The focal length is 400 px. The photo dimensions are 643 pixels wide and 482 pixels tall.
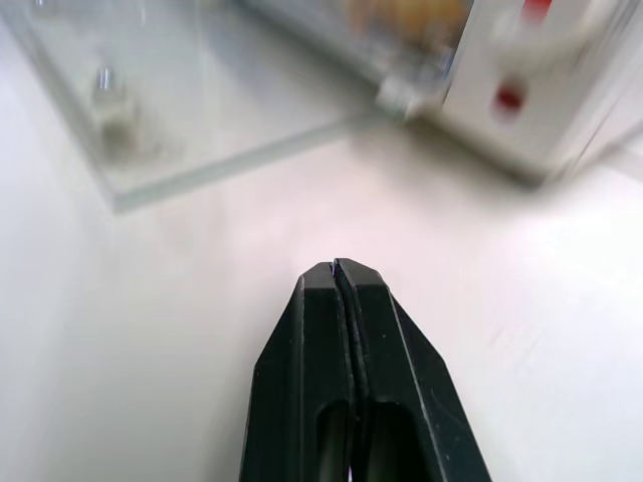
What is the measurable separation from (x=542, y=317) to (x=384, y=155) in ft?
0.330

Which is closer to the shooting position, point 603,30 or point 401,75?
point 603,30

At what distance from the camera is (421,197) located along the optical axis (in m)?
0.176

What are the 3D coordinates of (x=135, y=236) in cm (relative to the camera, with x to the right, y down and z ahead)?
(-6.9, -0.1, 15.2)

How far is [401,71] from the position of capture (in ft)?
0.622

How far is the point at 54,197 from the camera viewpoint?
0.543 feet

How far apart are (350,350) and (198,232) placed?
0.106 metres

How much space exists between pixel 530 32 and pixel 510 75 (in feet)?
0.060

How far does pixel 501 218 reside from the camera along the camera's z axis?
169 millimetres

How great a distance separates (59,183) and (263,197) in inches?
3.52

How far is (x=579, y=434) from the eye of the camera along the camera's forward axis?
0.108 meters

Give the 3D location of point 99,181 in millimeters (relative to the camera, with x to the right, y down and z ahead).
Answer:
(-94, -26, 172)

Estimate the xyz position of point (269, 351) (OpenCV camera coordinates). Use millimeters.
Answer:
(-8, 19, 66)

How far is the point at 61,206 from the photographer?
0.162m

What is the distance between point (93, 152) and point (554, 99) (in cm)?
19.7

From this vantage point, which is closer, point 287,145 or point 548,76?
point 548,76

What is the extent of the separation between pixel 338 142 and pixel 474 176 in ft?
0.223

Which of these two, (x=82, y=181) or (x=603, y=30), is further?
(x=82, y=181)

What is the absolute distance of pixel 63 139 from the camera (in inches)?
7.44

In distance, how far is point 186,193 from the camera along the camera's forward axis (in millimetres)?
168

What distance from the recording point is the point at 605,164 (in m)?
0.199
